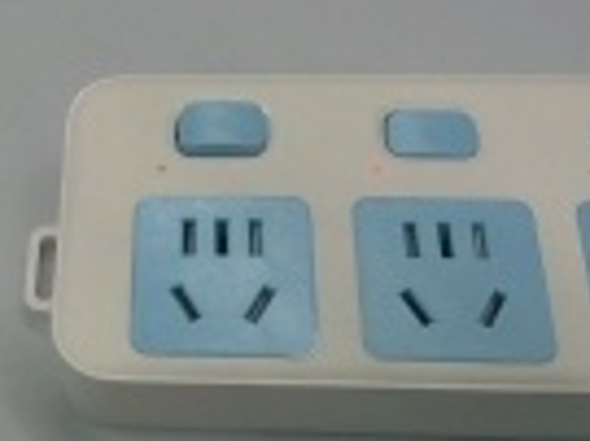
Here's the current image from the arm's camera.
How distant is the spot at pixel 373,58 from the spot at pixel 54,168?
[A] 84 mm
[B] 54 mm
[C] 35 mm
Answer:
[A] 84 mm
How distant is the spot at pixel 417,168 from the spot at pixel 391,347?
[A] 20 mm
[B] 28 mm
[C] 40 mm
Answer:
[C] 40 mm
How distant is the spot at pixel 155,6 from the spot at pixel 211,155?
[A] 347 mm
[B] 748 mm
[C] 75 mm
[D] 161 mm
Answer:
[C] 75 mm
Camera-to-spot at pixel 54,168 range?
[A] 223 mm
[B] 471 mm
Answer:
[A] 223 mm
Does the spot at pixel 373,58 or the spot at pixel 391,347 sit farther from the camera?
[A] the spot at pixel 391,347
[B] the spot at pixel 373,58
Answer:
[B] the spot at pixel 373,58
